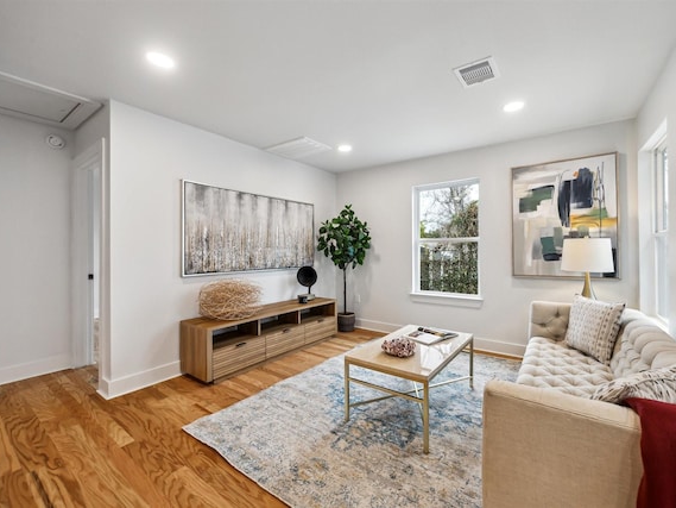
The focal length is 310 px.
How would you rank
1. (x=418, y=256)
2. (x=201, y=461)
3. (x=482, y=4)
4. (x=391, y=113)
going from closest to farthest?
(x=482, y=4) → (x=201, y=461) → (x=391, y=113) → (x=418, y=256)

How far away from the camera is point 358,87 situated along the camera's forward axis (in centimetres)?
238

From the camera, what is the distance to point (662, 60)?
6.27ft

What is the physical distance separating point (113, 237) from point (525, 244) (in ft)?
13.0

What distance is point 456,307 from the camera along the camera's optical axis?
379 cm

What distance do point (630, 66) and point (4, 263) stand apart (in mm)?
5270

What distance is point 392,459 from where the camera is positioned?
5.78 feet

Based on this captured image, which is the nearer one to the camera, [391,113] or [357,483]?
[357,483]

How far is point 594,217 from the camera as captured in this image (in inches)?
114

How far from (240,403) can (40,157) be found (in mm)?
3066

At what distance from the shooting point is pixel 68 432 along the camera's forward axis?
7.03 feet

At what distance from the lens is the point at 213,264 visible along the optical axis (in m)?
3.30

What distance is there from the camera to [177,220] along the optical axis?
121 inches

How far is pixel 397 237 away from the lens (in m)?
4.34

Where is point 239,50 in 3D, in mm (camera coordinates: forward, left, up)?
(1987, 617, 1284)

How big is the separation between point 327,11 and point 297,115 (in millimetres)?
1322

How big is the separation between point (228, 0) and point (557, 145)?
3259 mm

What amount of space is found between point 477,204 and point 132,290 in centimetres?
374

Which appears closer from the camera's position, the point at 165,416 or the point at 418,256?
the point at 165,416

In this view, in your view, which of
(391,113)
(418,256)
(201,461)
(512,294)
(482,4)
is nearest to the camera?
(482,4)

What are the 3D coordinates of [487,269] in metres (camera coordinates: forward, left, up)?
(3.57, -1.78, -0.18)

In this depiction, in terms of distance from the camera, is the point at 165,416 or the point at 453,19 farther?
the point at 165,416

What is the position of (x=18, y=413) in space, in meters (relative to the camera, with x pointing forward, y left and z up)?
(2.39, 2.34, -1.17)
